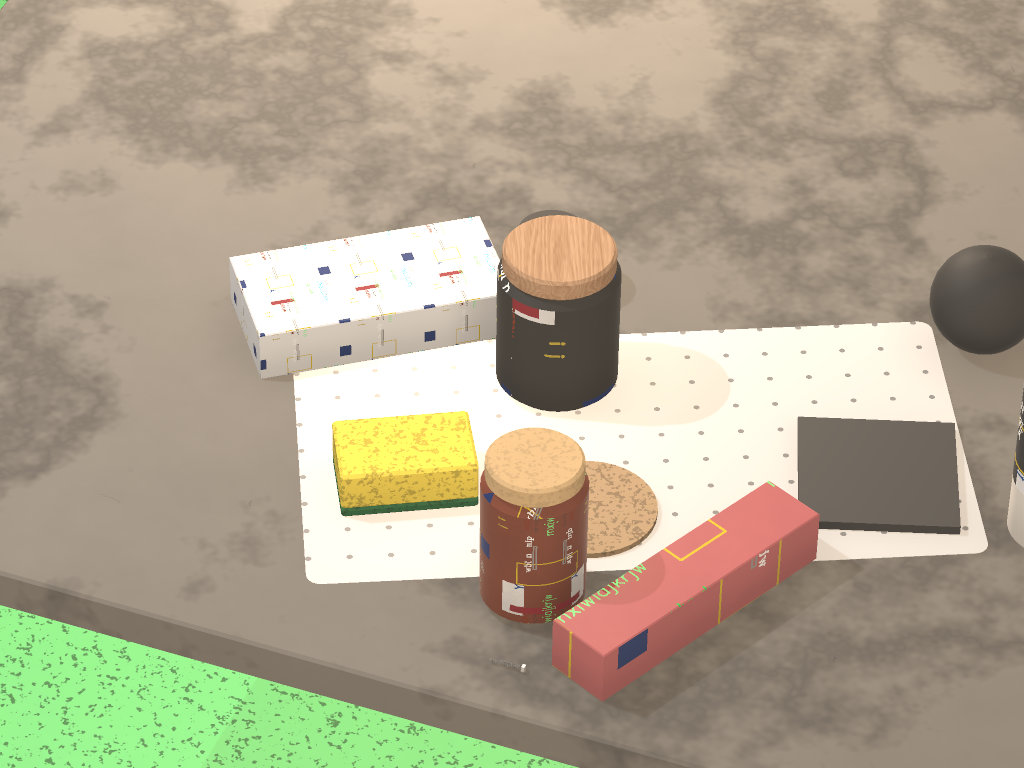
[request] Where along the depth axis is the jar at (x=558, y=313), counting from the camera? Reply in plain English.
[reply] Looks like 2.50 m.
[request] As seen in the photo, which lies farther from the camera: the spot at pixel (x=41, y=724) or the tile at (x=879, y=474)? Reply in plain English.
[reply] It's the spot at pixel (x=41, y=724).
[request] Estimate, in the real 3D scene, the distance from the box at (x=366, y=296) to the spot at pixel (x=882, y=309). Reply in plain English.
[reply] Best guess: 0.35 m.
